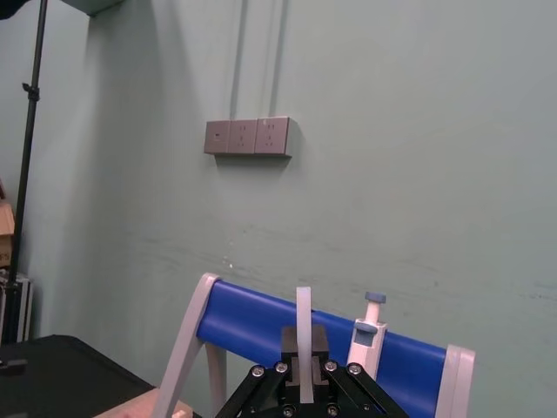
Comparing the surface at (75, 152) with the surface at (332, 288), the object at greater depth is the surface at (75, 152).
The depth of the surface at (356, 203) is 72.2 cm.
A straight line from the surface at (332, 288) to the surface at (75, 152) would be 121.9 cm long.
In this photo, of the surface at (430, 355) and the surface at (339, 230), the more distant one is the surface at (339, 230).
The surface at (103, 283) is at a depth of 122.3 cm.
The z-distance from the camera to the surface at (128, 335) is 112.6 cm.
